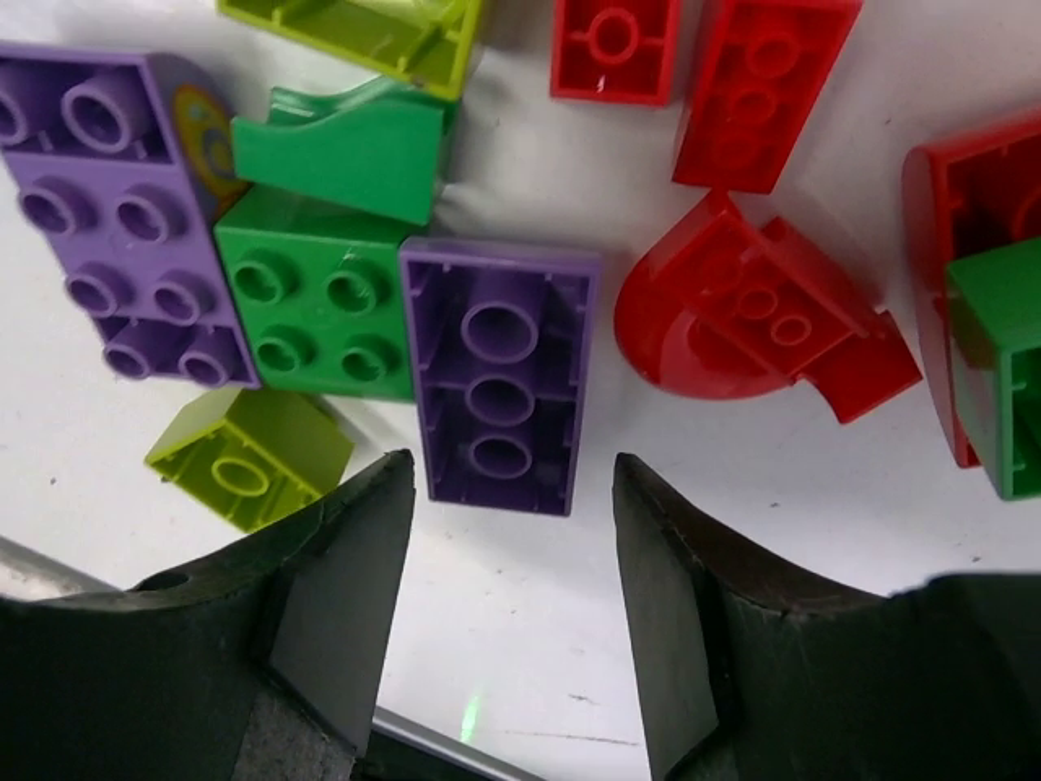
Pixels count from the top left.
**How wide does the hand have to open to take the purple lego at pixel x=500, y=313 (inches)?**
The span of the purple lego at pixel x=500, y=313 from edge to edge is 1.2 in.

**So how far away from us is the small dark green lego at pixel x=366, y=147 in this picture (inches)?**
Seen from the camera, the small dark green lego at pixel x=366, y=147 lies at a depth of 3.8 in.

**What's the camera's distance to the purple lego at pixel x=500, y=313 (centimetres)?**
The range from the camera to the purple lego at pixel x=500, y=313 is 11.3 cm.

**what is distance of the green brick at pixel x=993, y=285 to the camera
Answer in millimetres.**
Seen from the camera, the green brick at pixel x=993, y=285 lies at a depth of 83 mm.

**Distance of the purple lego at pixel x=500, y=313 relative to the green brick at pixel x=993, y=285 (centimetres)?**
Taking depth into account, the green brick at pixel x=993, y=285 and the purple lego at pixel x=500, y=313 are 7.2 cm apart.

